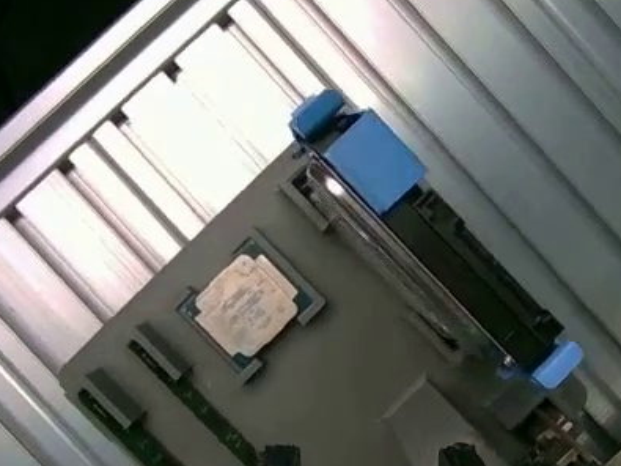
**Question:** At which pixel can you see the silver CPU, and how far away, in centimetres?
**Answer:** [252, 306], 32cm

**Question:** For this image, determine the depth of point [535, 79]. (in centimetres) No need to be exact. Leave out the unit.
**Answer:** 35

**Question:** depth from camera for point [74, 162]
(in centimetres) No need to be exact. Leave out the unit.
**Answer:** 35

